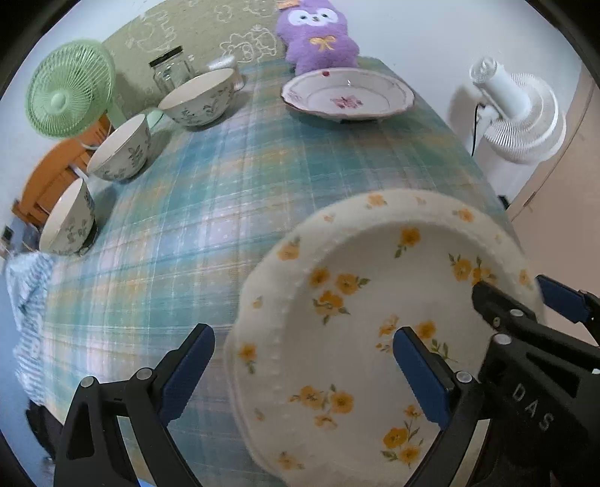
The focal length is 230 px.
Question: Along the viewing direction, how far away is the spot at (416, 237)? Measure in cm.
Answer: Roughly 13.3 cm.

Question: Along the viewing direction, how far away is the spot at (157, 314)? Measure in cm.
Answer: Roughly 17.5 cm.

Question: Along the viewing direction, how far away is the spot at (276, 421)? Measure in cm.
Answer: Roughly 9.8 cm.

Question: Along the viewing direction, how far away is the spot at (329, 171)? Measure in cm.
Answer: Roughly 21.0 cm.

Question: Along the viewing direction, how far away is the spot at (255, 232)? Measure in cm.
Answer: Roughly 19.3 cm.

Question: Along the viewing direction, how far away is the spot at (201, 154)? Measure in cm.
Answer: Roughly 25.9 cm.

